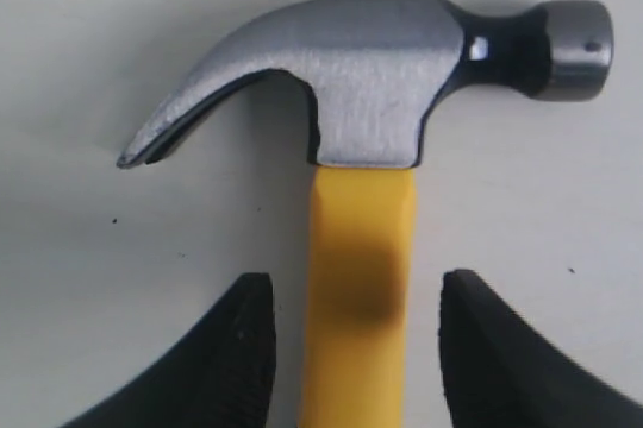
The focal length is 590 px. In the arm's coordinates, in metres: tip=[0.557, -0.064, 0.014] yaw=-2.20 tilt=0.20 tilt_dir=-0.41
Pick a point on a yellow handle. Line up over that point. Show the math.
Yellow handle: at (360, 294)
Where the gripper would land: (359, 305)
Offset right in the picture ≈ 0.000 m
Offset up in the picture ≈ 0.003 m
Picture right, in the arm's axes = (cos(yaw), sin(yaw)) = (cos(-2.20), sin(-2.20)) = (-0.589, -0.808)
Picture up, in the arm's axes = (-sin(yaw), cos(yaw)) = (0.808, -0.589)
Move = offset right × picture right + offset up × picture up = 0.000 × (-0.589, -0.808) + 0.003 × (0.808, -0.589) = (0.002, -0.002) m
Target = tip + move = (0.557, -0.064) + (0.002, -0.002) = (0.559, -0.066) m
Distance to move = √(0.002² + (-0.002)²) = 0.003 m
Lined up already (within 0.02 m)? 0.003 < 0.02, so yes
